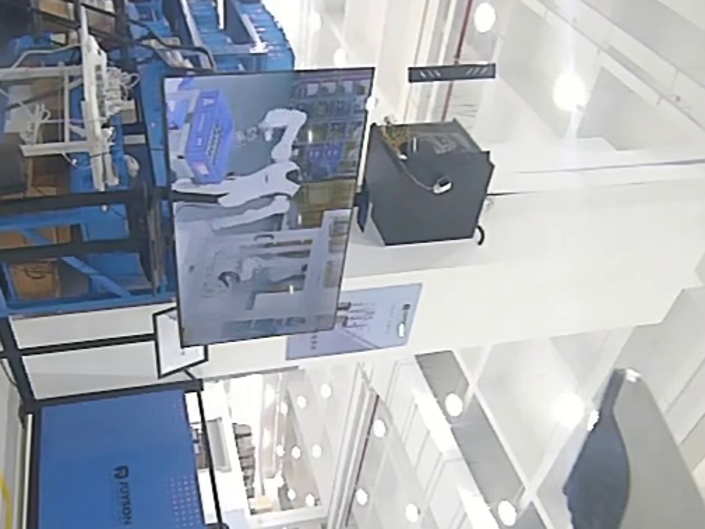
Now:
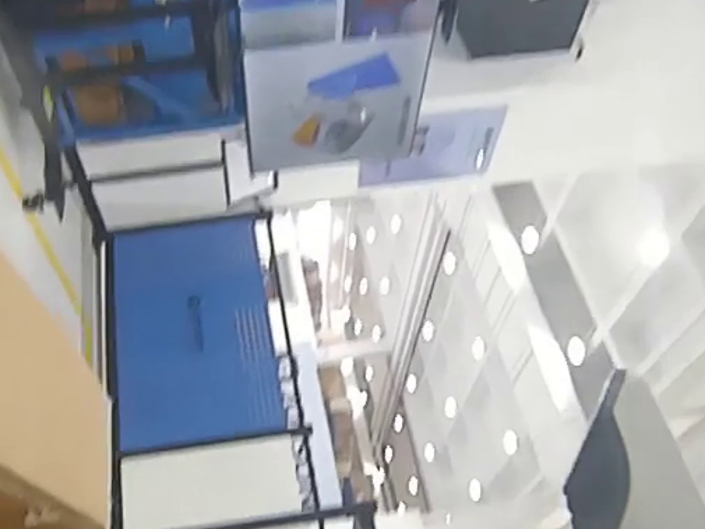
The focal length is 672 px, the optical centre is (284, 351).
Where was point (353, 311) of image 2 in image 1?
[286, 479]
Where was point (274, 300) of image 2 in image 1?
[204, 469]
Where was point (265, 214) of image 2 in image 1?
[196, 384]
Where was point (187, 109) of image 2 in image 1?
[121, 286]
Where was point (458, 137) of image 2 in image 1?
[378, 312]
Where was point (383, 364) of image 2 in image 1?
out of view
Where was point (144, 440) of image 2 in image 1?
out of view
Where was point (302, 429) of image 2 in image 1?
out of view
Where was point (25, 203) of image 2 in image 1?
out of view
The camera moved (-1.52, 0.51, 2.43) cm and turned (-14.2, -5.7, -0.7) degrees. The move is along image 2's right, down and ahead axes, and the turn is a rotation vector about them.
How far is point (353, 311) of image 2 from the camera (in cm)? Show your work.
In image 1: (286, 479)
Lens distortion: small
Without the rotation = (286, 479) rotated by (14.2, 5.7, 0.7) degrees = (352, 311)
Disparity in x = 352 - 353 = -1 px, too small to triangulate
Depth by eye ≈ 856.9 cm
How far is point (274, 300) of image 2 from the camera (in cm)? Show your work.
In image 1: (204, 469)
Lens distortion: small
Without the rotation = (204, 469) rotated by (14.2, 5.7, 0.7) degrees = (272, 300)
Disparity in x = 272 - 274 = -2 px, too small to triangulate
Depth by eye ≈ 392.3 cm
